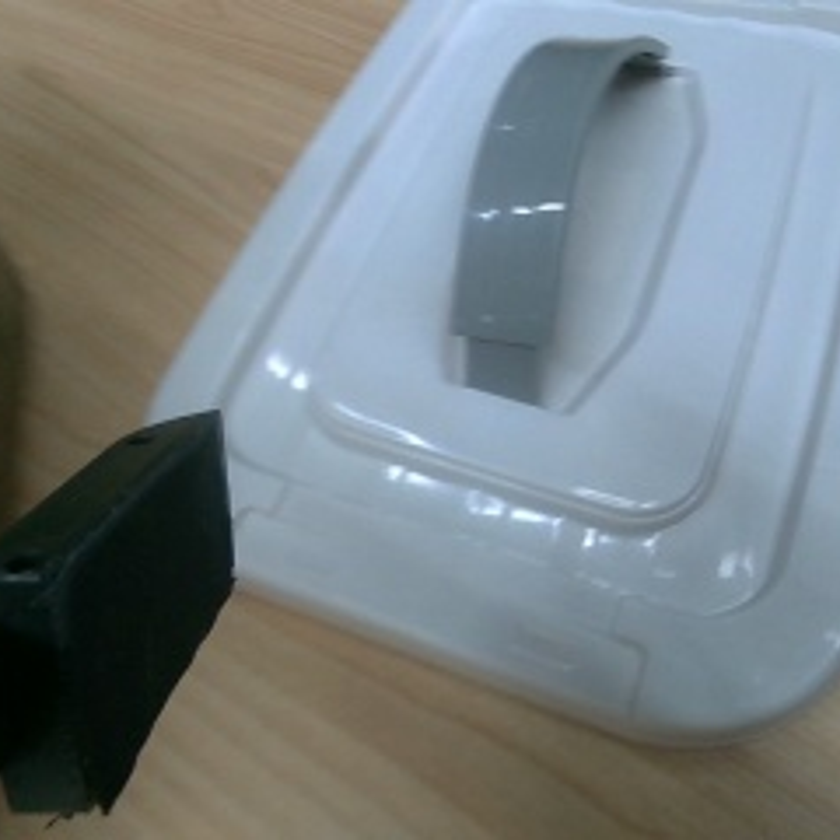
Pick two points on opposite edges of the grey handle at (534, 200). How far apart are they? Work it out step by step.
Real span ≈ 8.7 cm
Edge pixels: (469, 386), (590, 46)
Apparent span = √((590 − 469)² + (386 − 46)²) = 361 px
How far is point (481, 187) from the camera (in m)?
0.170
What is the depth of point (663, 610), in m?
0.154
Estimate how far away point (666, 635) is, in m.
0.151
